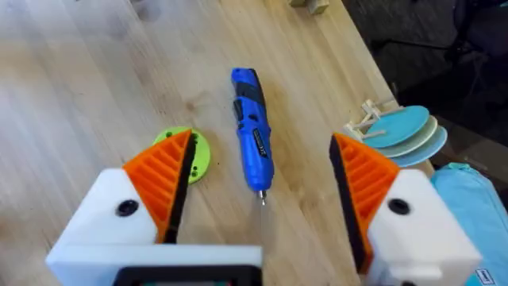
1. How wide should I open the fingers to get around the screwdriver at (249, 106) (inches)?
roughly 2.1 inches
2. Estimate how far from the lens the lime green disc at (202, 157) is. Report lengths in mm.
It's about 445 millimeters away.
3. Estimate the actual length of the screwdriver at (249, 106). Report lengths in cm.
I make the screwdriver at (249, 106) about 22.7 centimeters.
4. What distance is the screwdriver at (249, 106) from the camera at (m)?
Approximately 0.467 meters.
